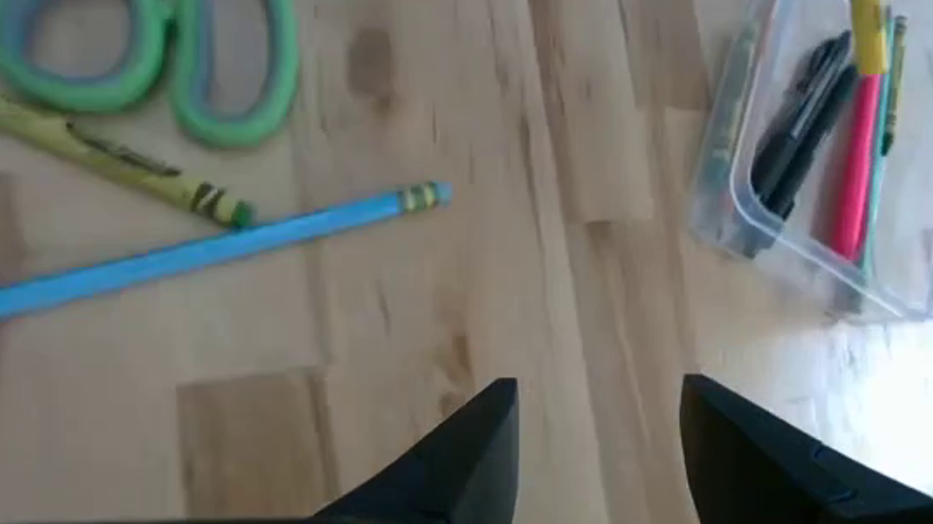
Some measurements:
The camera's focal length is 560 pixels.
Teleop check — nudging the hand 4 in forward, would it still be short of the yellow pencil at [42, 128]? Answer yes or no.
No
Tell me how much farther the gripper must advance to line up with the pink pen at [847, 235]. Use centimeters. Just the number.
17.4
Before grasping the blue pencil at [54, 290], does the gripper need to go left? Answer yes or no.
Yes
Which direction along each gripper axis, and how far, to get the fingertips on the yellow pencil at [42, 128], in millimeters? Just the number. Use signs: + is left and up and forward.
(+146, +47, +59)
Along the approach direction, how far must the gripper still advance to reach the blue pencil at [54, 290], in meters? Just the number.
0.042
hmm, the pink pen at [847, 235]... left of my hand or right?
right
